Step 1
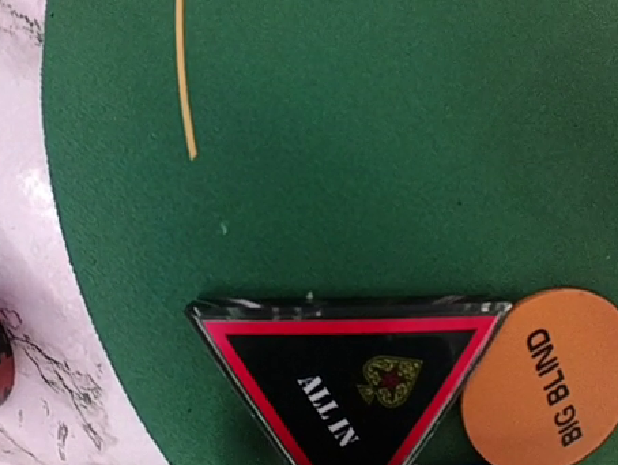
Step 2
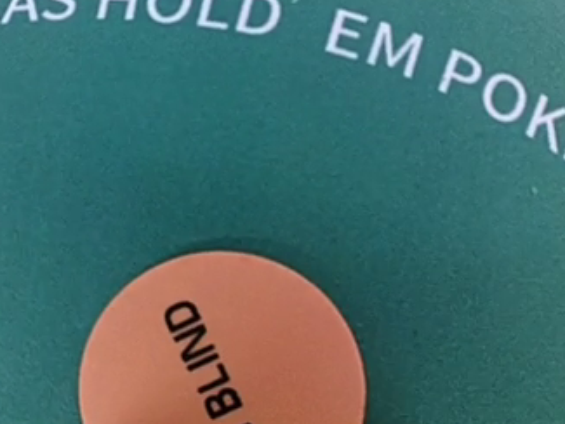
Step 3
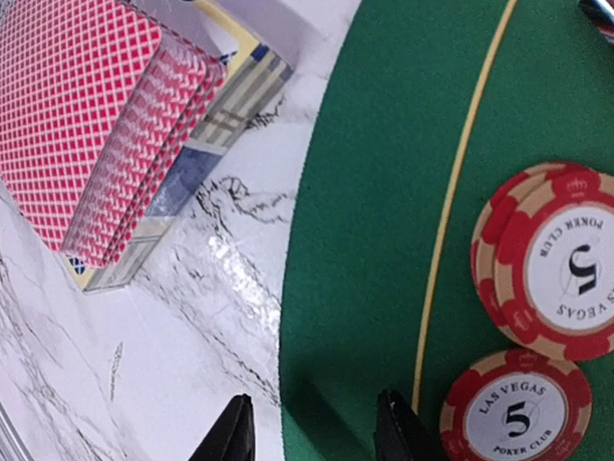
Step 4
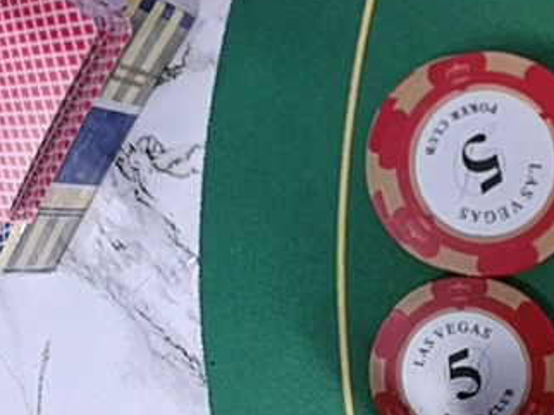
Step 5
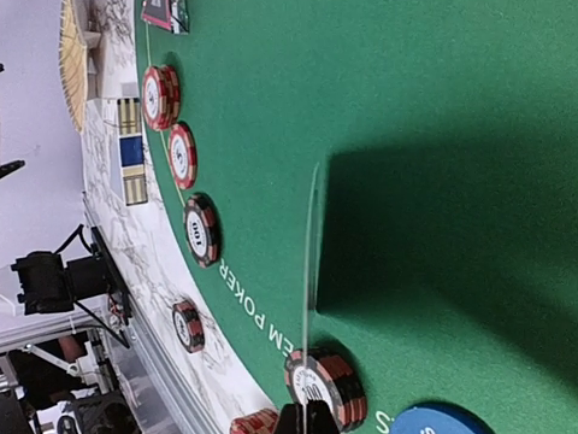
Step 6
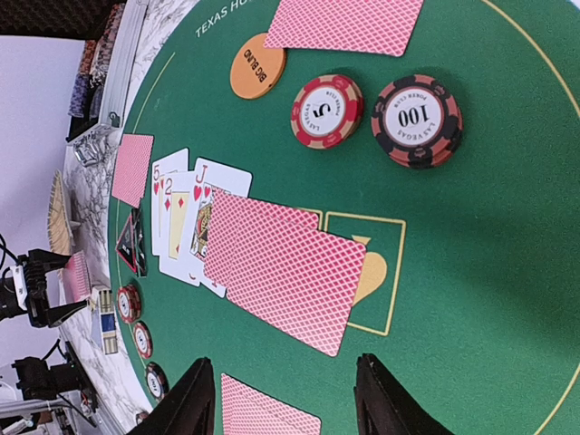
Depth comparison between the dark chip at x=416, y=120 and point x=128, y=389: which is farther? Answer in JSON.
{"estimate": "point x=128, y=389"}
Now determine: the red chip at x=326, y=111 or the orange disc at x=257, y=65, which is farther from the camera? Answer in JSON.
{"estimate": "orange disc"}
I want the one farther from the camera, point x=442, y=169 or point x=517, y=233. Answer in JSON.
{"estimate": "point x=442, y=169"}
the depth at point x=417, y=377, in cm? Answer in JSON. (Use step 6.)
{"estimate_cm": 12.5}
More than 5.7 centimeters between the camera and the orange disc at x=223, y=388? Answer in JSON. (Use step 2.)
{"estimate": true}
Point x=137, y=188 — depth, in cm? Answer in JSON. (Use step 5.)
{"estimate_cm": 33.3}
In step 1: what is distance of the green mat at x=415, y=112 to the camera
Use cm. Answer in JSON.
{"estimate_cm": 9.8}
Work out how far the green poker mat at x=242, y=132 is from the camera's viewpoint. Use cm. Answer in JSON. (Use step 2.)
{"estimate_cm": 11.1}
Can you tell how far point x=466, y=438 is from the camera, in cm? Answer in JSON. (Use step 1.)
{"estimate_cm": 10.3}
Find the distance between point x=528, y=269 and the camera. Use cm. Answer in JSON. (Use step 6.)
{"estimate_cm": 9.8}
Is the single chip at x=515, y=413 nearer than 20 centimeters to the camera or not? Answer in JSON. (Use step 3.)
{"estimate": true}
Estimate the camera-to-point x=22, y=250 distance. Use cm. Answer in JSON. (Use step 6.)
{"estimate_cm": 56.6}
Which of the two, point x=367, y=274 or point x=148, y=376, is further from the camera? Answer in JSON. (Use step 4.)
{"estimate": "point x=148, y=376"}
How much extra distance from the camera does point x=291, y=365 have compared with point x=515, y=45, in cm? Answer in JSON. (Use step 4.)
{"estimate_cm": 2.3}
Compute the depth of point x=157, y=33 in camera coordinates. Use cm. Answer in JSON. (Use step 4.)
{"estimate_cm": 14.3}
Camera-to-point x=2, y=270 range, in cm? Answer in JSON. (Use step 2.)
{"estimate_cm": 10.4}
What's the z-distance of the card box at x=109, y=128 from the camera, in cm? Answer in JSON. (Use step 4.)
{"estimate_cm": 15.2}
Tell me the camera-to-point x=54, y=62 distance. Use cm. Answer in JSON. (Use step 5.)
{"estimate_cm": 60.1}
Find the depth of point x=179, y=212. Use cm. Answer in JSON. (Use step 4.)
{"estimate_cm": 15.1}
